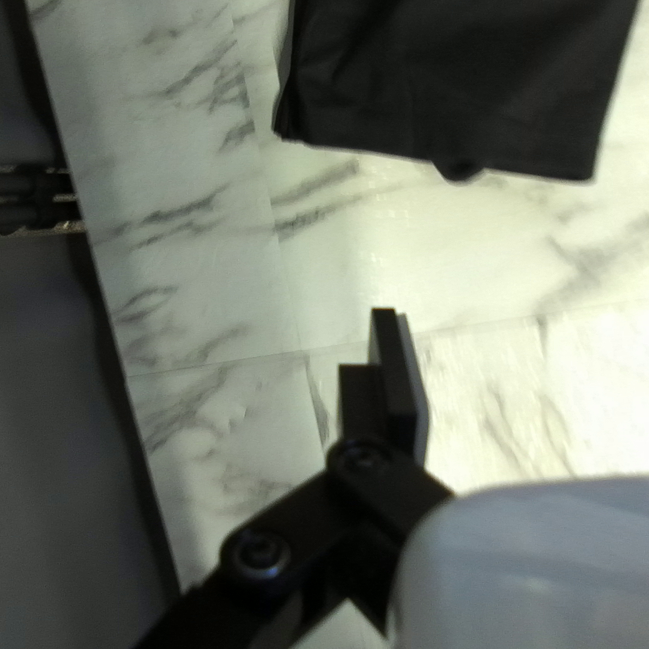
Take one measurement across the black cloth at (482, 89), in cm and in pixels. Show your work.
Real span: about 21.4 cm
Edges: (284, 88), (612, 90)
Span in the image = sqrt((612 - 284)^2 + (90 - 88)^2) = 328 px
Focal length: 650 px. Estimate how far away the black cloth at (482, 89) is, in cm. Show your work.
Distance = focal length * real span / span in the image = 650 * 21.4 / 328 = 42.4 cm
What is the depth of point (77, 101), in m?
0.496
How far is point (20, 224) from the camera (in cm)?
48.4
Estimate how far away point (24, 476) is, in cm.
45.4
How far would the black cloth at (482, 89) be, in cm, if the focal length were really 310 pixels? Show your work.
Distance = focal length * real span / span in the image = 310 * 21.4 / 328 = 20.2 cm
